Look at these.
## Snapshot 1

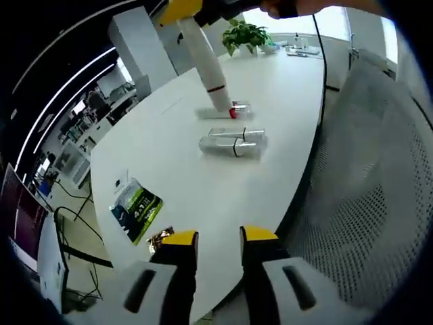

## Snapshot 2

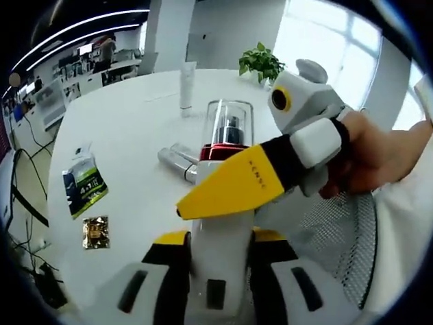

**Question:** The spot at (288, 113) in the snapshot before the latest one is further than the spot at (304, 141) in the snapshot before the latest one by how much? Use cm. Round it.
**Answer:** 7

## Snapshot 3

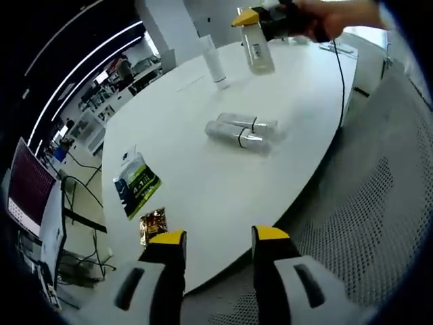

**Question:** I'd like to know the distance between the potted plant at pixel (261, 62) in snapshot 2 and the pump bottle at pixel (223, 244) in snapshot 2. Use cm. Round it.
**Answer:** 116

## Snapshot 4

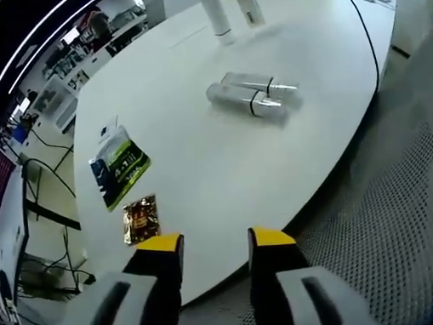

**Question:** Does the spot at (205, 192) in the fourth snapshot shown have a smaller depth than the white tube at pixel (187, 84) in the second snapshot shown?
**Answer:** Yes.

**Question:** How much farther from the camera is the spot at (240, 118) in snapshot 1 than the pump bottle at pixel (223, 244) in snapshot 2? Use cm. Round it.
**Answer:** 29

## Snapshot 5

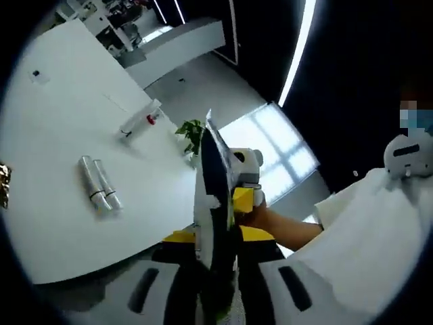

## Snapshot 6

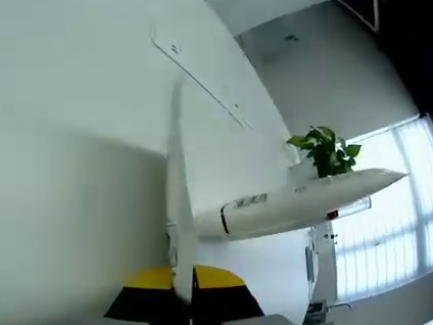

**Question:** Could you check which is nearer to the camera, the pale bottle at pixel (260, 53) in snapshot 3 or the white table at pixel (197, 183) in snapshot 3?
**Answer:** pale bottle

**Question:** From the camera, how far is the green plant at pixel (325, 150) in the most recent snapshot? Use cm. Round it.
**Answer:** 85

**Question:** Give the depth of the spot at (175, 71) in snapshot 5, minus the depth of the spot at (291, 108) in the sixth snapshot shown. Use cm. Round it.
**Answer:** 63

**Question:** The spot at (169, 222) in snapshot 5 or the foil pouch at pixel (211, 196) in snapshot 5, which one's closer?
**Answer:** foil pouch at pixel (211, 196) in snapshot 5

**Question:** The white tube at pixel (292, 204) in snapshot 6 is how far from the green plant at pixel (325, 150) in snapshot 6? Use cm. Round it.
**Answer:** 82

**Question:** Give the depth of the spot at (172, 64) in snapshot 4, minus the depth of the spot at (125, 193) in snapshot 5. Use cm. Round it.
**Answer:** 11

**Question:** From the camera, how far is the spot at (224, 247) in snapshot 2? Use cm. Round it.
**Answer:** 7

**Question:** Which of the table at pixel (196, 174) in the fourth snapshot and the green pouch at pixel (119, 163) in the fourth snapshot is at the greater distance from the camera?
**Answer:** green pouch

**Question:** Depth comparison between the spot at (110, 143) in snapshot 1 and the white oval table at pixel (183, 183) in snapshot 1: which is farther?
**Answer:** spot at (110, 143) in snapshot 1

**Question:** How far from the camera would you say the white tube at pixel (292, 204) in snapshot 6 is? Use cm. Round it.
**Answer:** 15

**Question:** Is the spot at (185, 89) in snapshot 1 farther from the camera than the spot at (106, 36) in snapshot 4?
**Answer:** No.

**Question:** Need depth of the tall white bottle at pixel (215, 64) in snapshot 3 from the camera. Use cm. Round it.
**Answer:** 35

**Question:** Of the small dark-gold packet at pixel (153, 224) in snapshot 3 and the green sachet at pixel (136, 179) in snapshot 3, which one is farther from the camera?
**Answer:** green sachet

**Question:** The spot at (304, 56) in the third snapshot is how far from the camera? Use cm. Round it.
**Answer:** 47

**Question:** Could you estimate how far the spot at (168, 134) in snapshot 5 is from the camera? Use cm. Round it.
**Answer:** 113

